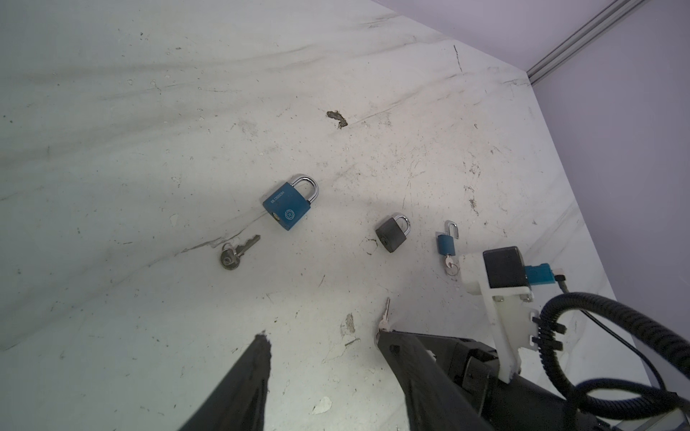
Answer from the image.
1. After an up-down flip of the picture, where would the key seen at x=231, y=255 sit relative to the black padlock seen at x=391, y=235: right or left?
left
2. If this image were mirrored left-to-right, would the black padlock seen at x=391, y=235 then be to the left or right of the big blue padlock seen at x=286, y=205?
left
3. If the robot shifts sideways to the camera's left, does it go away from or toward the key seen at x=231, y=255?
toward
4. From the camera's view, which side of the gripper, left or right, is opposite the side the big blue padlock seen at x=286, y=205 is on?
right
